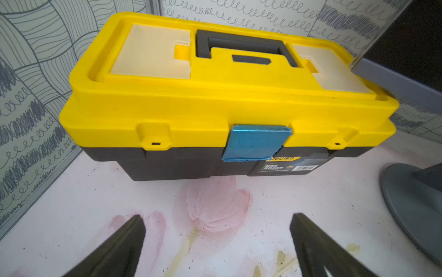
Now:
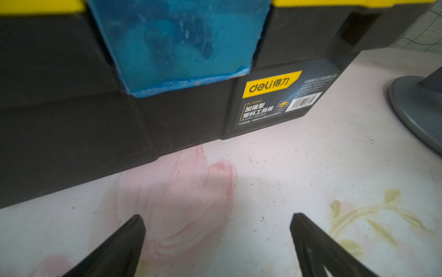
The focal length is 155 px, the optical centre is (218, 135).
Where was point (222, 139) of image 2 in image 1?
[248, 176]
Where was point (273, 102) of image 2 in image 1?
[283, 165]
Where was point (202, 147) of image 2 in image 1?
[234, 176]
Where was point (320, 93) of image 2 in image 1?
[316, 165]
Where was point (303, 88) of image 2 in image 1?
[303, 162]
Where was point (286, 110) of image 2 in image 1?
[292, 170]
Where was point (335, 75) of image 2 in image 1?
[326, 159]
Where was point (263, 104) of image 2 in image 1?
[277, 165]
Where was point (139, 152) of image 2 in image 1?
[204, 172]
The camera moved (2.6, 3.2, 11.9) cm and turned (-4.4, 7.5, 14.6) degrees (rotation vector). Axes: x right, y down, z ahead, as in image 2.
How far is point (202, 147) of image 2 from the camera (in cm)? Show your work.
In image 1: (234, 176)
Lens distortion: small
With the camera's turn undone = (234, 176) rotated by (4.4, -7.5, -14.6) degrees = (222, 161)
Shift in x = 222 − 202 = 20 px
Pixels from centre = 222 − 218 = 4 px
Depth = (focal length × move right − pixels from centre × move ahead) / shift = (155 × 2.6 − 4 × 11.9) / 20 = (403 − 47.6) / 20 = 355.4 / 20 = 17.8 cm
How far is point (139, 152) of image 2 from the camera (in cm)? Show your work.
In image 1: (204, 172)
Lens distortion: small
With the camera's turn undone = (204, 172) rotated by (4.4, -7.5, -14.6) degrees = (192, 165)
Shift in x = 192 − 139 = 53 px
Pixels from centre = 192 − 218 = -26 px
Depth = (focal length × move right − pixels from centre × move ahead) / shift = (155 × 2.6 − (-26) × 11.9) / 53 = (403 − (-309.4)) / 53 = 712.4 / 53 = 13.4 cm
